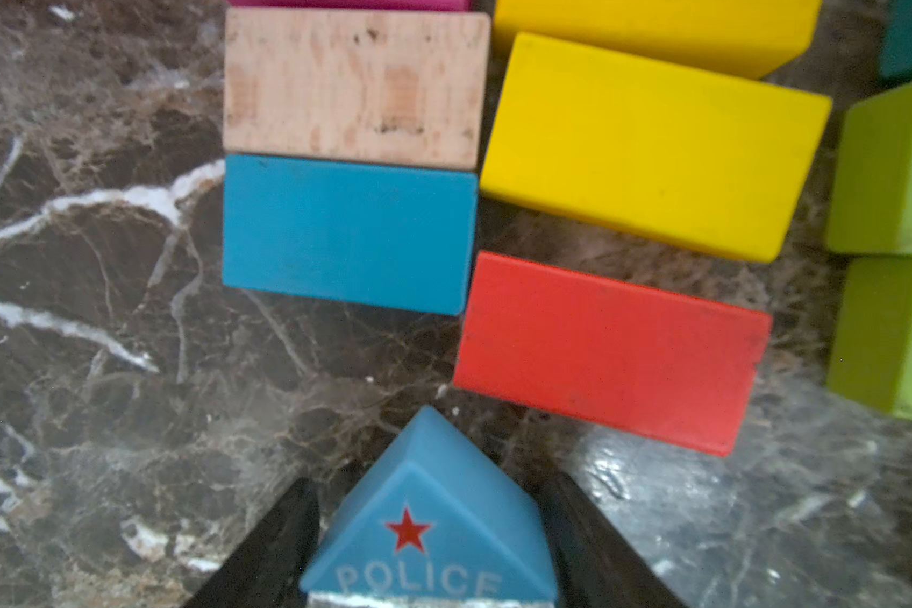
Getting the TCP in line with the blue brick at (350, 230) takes 0.8 inches left and 2.4 inches up.
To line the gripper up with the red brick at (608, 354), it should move 1.5 inches right and 1.6 inches up.
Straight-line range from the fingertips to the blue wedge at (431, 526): 0.9 inches.
